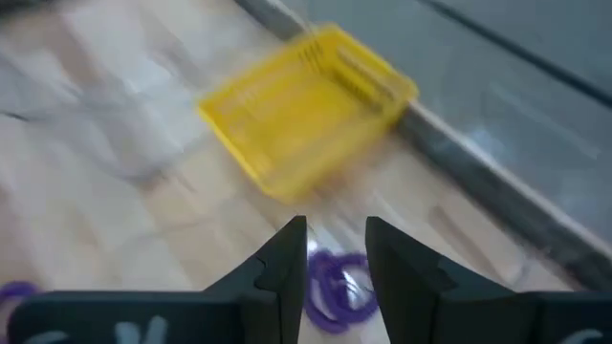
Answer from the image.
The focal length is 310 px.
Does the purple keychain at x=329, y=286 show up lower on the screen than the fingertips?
yes
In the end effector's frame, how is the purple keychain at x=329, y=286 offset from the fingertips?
right: 6 millimeters; down: 103 millimeters; forward: 91 millimeters
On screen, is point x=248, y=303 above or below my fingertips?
below
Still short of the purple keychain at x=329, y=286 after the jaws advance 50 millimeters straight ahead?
yes
